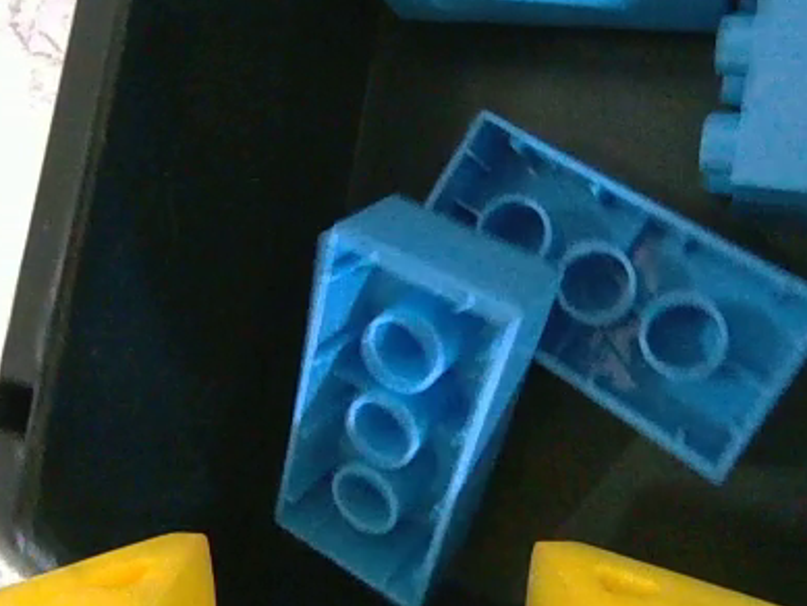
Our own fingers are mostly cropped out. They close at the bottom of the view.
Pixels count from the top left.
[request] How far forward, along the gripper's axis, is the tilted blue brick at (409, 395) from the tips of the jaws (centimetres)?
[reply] 4.0 centimetres
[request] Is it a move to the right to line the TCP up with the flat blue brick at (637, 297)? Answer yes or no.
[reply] yes
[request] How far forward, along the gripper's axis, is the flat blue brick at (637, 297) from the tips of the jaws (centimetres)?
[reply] 4.9 centimetres
